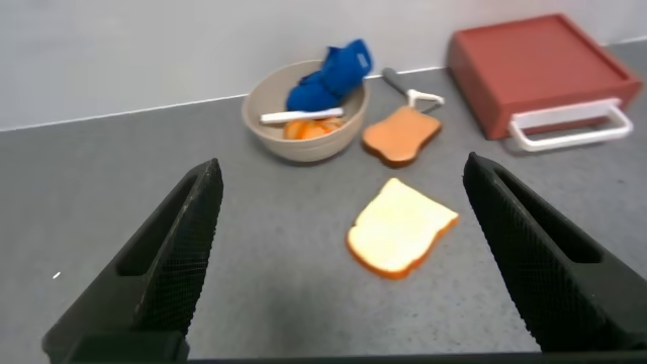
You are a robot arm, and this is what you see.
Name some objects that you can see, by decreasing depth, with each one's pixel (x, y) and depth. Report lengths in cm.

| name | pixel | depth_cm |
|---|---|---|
| beige bowl | [270, 95] | 56.9 |
| white stick | [270, 118] | 54.9 |
| orange food item | [303, 128] | 52.8 |
| brown toast slice | [397, 140] | 52.6 |
| red box | [502, 71] | 52.1 |
| blue cloth object | [342, 71] | 50.4 |
| white bread slice | [393, 235] | 43.1 |

